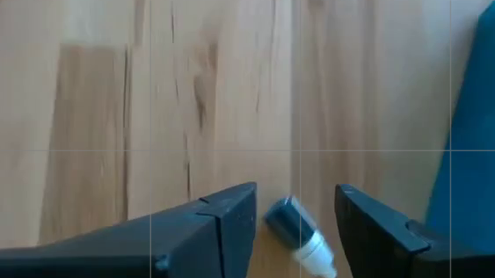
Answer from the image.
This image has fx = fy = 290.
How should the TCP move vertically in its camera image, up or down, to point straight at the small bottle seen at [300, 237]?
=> down
